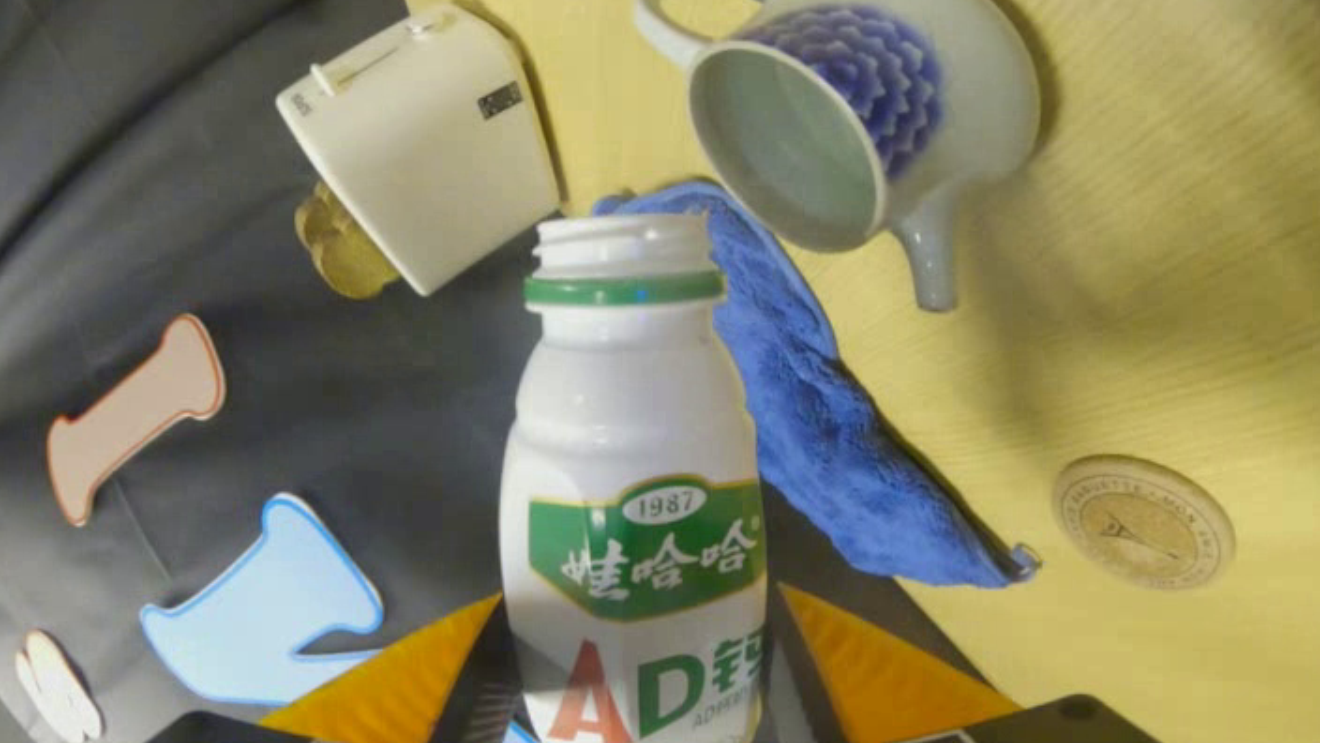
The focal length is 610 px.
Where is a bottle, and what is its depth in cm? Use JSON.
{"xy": [627, 498], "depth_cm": 9.7}
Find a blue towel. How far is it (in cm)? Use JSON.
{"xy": [859, 488], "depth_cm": 35.9}
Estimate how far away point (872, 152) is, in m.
0.115
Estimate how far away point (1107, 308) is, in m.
0.154
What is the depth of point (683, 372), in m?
0.104
